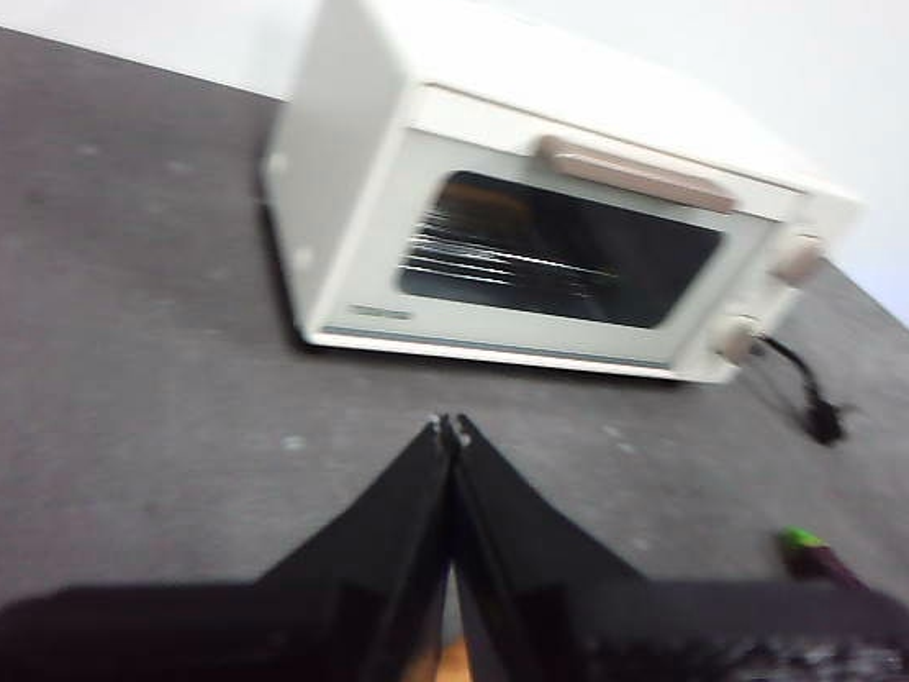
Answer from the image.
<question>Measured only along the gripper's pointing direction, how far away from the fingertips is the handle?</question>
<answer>29.1 centimeters</answer>
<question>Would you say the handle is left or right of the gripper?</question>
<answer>right</answer>
